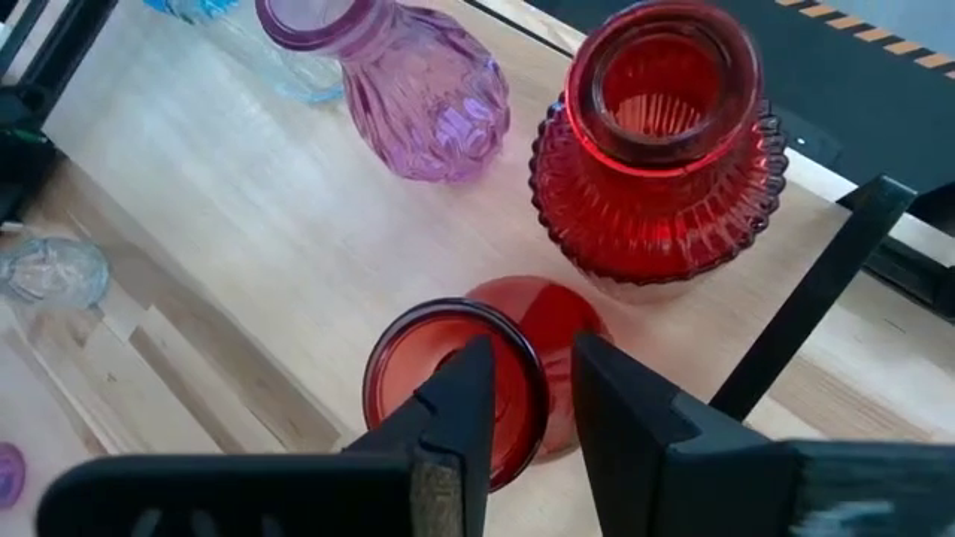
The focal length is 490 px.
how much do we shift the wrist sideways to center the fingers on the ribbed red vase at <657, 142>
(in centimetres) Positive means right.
1.7
